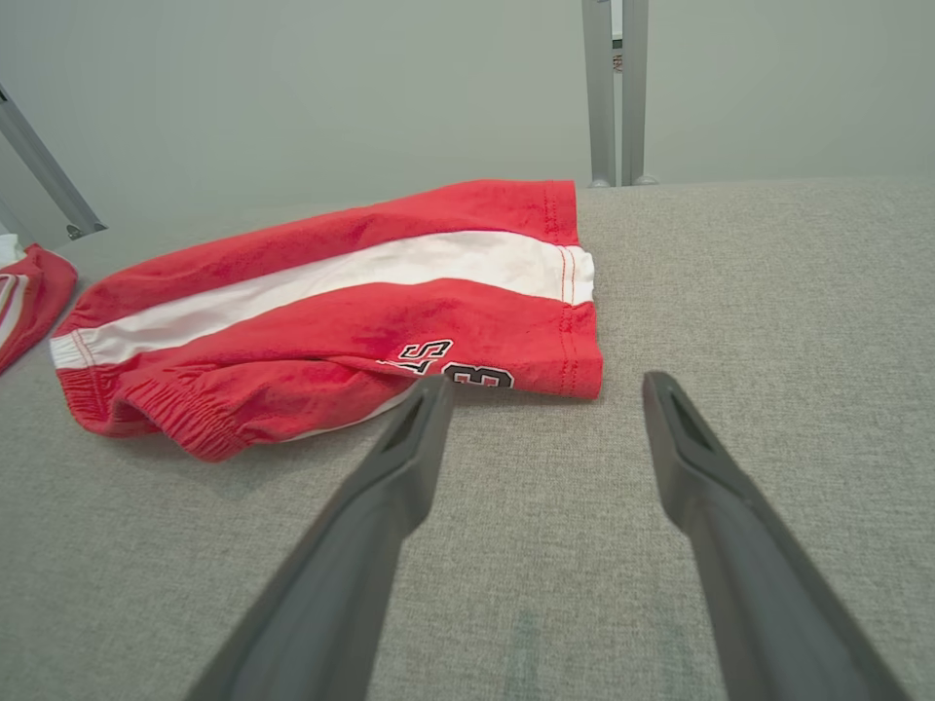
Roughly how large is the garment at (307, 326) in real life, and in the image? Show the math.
Real span ≈ 30.1 cm
Opposite edges: (58, 369), (592, 279)
Span in the image = sqrt((592 - 58)^2 + (369 - 279)^2) = 542 px
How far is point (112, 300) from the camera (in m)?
0.27
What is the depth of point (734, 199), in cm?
37.5
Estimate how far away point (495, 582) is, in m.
0.18
